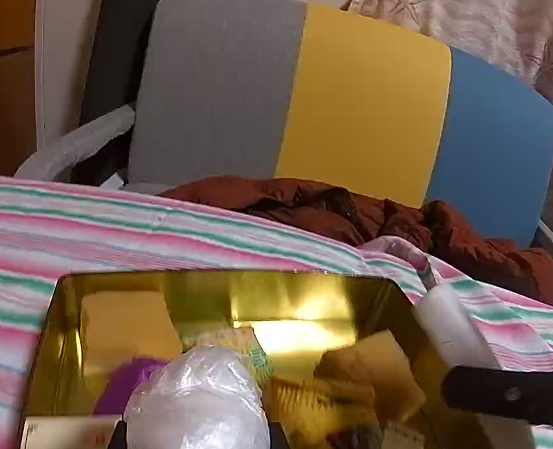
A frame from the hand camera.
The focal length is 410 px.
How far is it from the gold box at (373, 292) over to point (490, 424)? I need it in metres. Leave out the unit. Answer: 0.192
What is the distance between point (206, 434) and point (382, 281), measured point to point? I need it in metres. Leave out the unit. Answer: 0.278
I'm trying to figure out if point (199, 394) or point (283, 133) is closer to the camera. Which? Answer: point (199, 394)
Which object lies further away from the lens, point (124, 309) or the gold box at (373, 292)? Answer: gold box at (373, 292)
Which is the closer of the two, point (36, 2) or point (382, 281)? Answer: point (382, 281)
